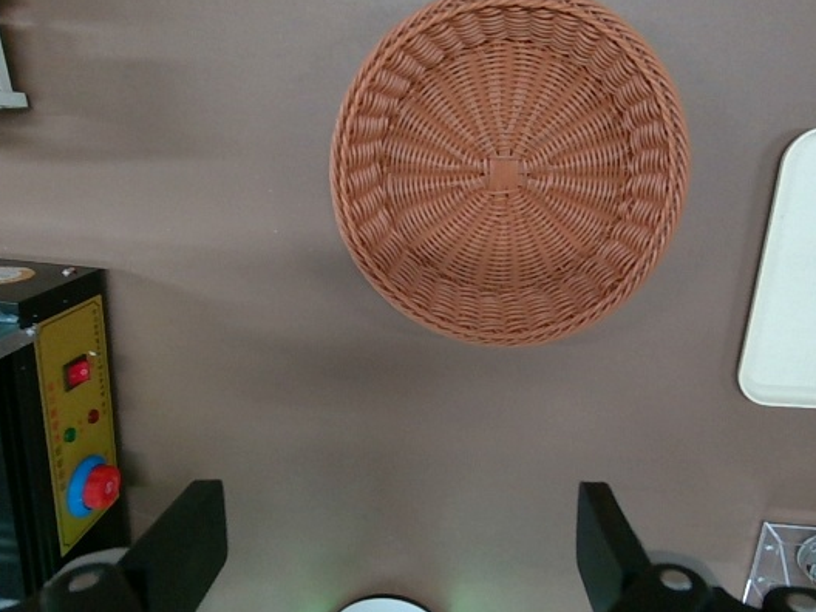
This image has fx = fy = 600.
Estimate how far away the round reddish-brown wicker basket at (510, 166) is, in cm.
48.2
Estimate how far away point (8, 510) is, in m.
0.510
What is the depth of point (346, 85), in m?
0.530
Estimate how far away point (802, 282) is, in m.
0.561
